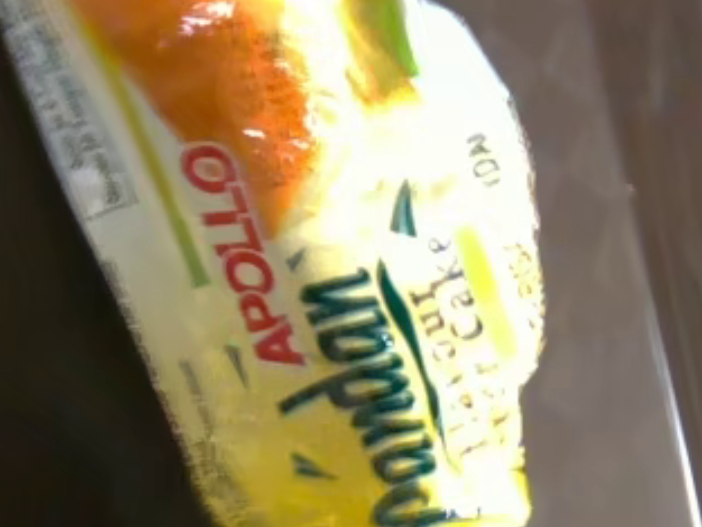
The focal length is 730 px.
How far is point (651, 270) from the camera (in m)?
0.132
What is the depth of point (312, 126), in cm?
8.2
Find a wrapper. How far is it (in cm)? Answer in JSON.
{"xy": [272, 104], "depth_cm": 8.2}
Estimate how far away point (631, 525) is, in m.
0.131
